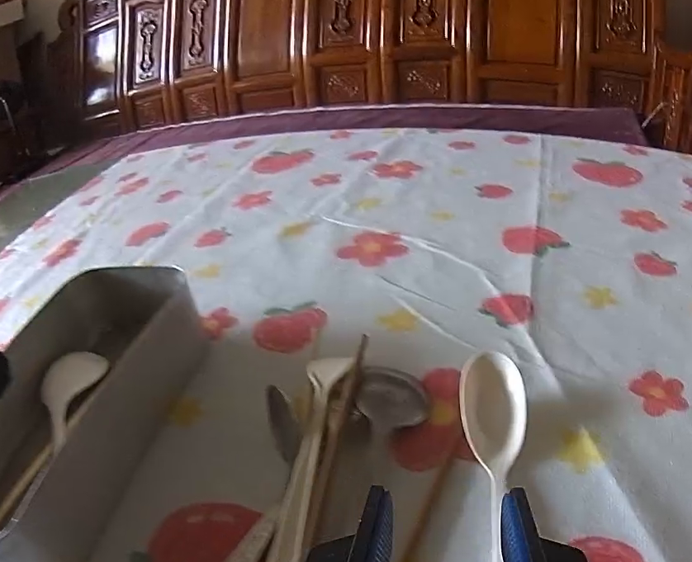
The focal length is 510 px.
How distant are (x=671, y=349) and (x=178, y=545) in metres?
0.30

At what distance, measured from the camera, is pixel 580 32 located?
1.04 meters

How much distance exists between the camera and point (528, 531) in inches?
3.70

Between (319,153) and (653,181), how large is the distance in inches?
15.51

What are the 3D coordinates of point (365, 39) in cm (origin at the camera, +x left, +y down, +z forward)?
(-2.4, -64.9, 125.4)

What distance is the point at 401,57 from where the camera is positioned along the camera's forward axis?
1.24m

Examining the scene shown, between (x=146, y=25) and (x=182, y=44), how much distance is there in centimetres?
19.4

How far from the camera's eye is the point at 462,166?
532mm

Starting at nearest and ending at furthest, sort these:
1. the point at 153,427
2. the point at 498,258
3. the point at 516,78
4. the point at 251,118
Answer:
the point at 153,427 → the point at 498,258 → the point at 516,78 → the point at 251,118

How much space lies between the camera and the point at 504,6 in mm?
1094

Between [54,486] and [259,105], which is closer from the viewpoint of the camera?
[54,486]

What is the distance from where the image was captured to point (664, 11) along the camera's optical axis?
36.77 inches

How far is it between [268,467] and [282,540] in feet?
0.18

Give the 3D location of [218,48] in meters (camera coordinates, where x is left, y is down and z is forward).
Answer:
(0.413, -0.721, 1.421)

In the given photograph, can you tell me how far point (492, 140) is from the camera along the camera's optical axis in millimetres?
599

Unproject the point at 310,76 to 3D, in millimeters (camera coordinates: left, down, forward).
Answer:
(119, -574, 1347)

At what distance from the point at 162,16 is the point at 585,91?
4.292ft

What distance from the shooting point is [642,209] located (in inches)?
16.40

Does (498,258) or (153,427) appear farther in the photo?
(498,258)

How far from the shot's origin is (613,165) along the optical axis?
50.9cm

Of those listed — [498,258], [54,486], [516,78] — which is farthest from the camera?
[516,78]

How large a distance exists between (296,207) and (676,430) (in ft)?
1.27

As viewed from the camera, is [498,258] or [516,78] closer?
[498,258]
